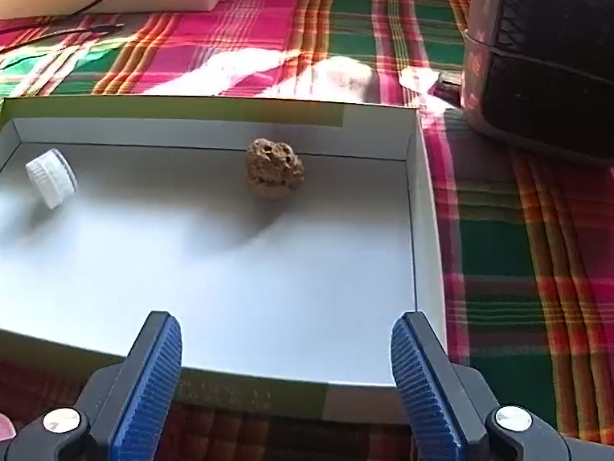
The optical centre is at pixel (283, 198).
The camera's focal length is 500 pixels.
Locate the wrinkled brown walnut in 3D relative to the camera. Output x, y, z in m, where the axes are x right, y down, z forward. (-0.003, -0.014, 0.225)
Give the position of the dark portable heater in the camera frame (x right, y down, z forward), in m. (0.143, -0.080, 0.208)
